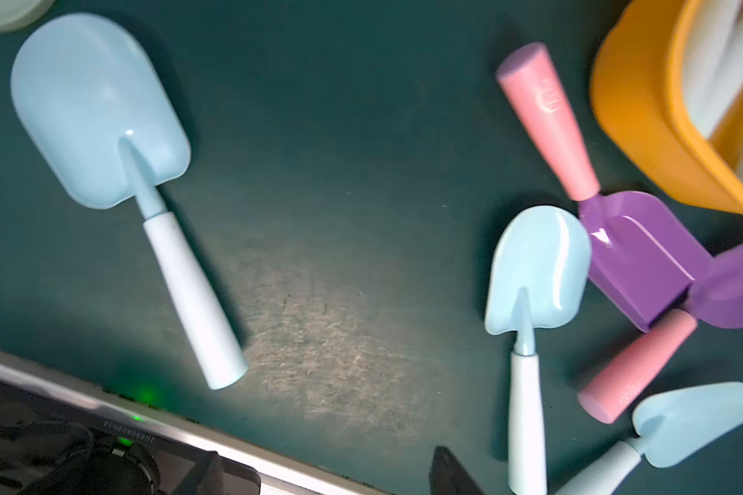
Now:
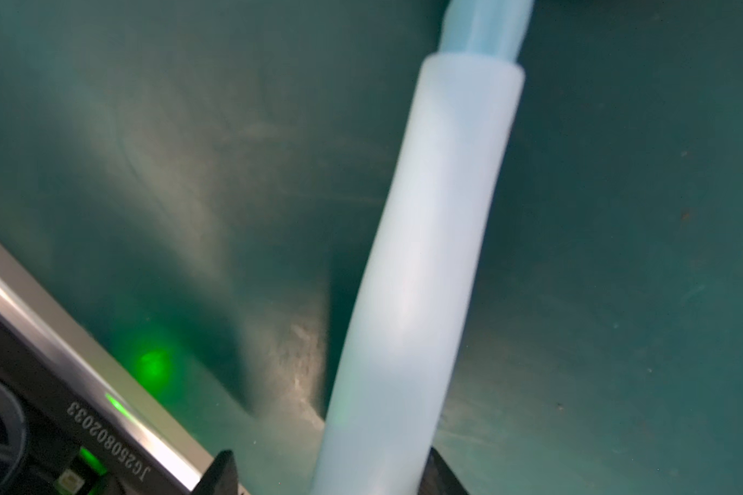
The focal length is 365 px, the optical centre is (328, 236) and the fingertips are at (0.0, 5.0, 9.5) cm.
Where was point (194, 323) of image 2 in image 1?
[154, 370]
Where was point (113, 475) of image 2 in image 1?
[137, 444]
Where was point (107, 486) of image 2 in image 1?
[133, 448]
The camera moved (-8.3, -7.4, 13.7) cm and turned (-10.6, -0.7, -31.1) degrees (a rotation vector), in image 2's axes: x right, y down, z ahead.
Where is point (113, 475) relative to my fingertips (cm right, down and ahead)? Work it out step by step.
Match in image 1: (137, 444)
Lens distortion: small
With the camera's turn undone = (137, 444) rotated by (10.6, 0.7, 31.1) degrees = (95, 249)
Disparity in y = 249 - 475 = -226 px
Pixels from centre = 249 - 236 = 13 px
Depth = (focal length · move down - pixels from centre · move ahead) / disparity = (365 · (-7.4) - 13 · 13.7) / (-226) = (-2701 - 178.1) / (-226) = -2879.1 / (-226) = 12.7 cm
Right of the camera ≈ -7.5 cm
Down from the camera ≈ 7.8 cm
From the fingertips = (right, down, depth) - fingertips = (-7.5, 7.8, 12.7) - (0.0, 5.0, 9.5) = (-7.5, 2.8, 3.2) cm
Is that point where the fingertips would close? no
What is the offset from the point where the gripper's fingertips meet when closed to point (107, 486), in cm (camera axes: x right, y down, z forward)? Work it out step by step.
Match in image 1: (133, 448)
Lens distortion: small
With the camera's turn undone = (133, 448) rotated by (10.6, 0.7, 31.1) degrees = (90, 250)
Disparity in y = 250 - 486 = -236 px
Pixels from centre = 250 - 236 = 14 px
Depth = (focal length · move down - pixels from centre · move ahead) / disparity = (365 · (-7.4) - 14 · 13.7) / (-236) = (-2701 - 191.8) / (-236) = -2892.8 / (-236) = 12.3 cm
Right of the camera ≈ -7.5 cm
Down from the camera ≈ 7.9 cm
From the fingertips = (right, down, depth) - fingertips = (-7.5, 7.9, 12.3) - (0.0, 5.0, 9.5) = (-7.5, 2.9, 2.8) cm
Is that point where the fingertips would close? no
